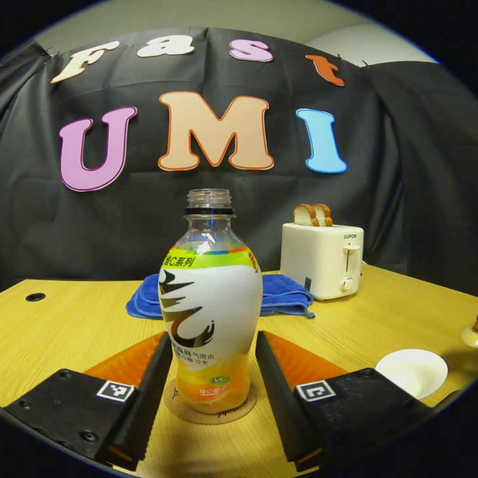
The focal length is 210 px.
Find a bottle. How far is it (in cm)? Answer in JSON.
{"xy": [211, 279], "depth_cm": 10.4}
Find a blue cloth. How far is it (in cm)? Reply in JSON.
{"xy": [287, 299], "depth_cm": 34.1}
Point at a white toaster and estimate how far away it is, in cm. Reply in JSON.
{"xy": [320, 249], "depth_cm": 35.1}
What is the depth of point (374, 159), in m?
0.61
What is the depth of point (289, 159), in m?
0.57
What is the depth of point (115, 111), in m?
0.45
